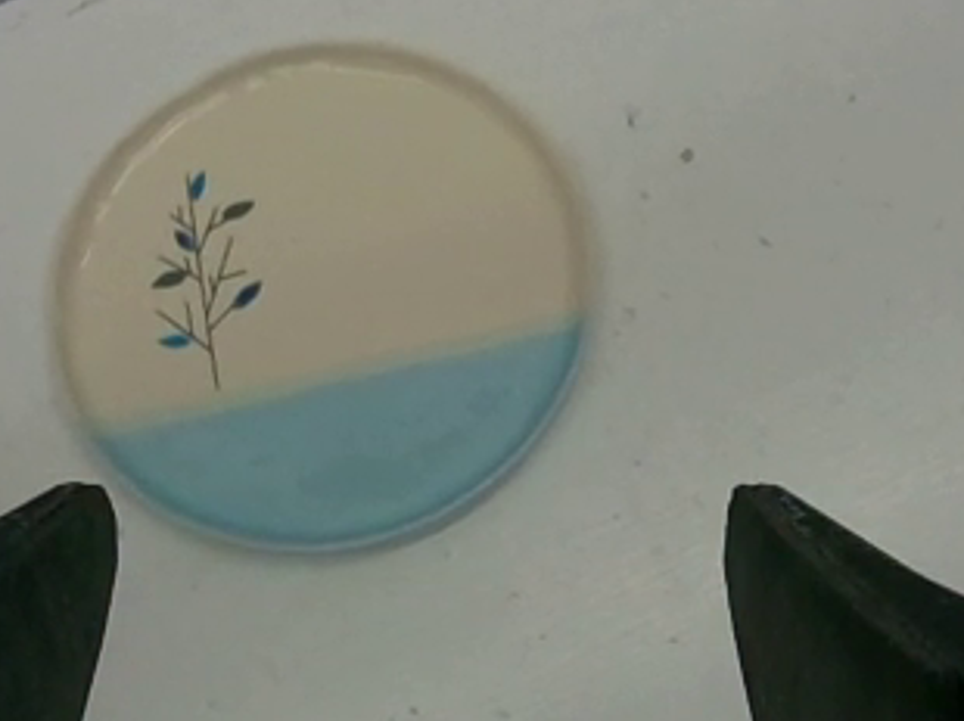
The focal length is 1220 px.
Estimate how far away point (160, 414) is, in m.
0.454
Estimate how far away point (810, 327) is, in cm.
44.8
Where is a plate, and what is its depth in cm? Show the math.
Pixel: (324, 275)
Opposite edges: (57, 298), (589, 298)
Apparent span = 589 − 57 = 532 px
Actual span ≈ 20.6 cm
Distance from the camera = focal length × actual span / apparent span = 1220 × 20.6 / 532 = 47.2 cm
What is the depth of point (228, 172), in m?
0.486
